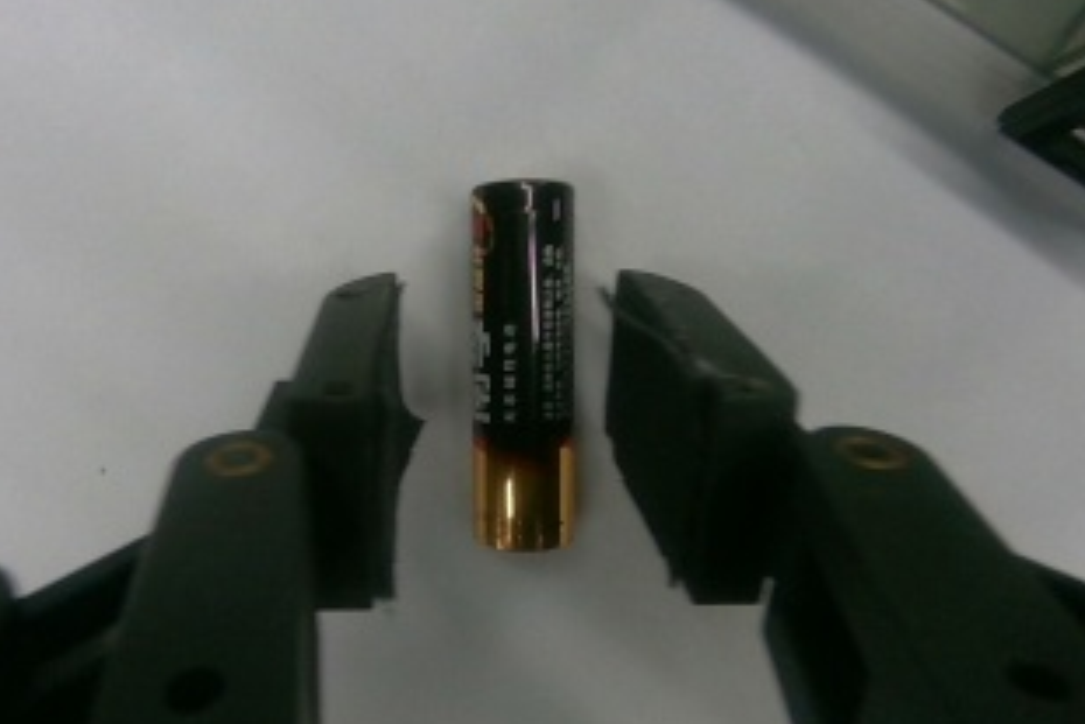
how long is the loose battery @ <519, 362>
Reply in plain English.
Best guess, 1.9 inches.

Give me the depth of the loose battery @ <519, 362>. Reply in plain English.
Somewhere near 3.9 inches.

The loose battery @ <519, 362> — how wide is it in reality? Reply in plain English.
Roughly 0.5 inches.

